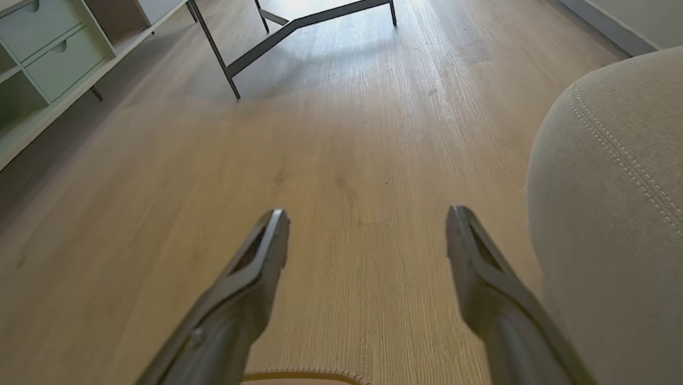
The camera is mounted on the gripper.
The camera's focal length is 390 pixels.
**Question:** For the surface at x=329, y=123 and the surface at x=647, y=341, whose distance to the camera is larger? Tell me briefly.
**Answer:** The surface at x=329, y=123, by depth.

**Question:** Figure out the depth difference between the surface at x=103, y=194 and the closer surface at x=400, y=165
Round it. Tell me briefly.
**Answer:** Roughly 12 inches farther from the camera.

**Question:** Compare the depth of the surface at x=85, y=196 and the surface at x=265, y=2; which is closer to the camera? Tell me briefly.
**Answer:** The closer one is the surface at x=85, y=196.

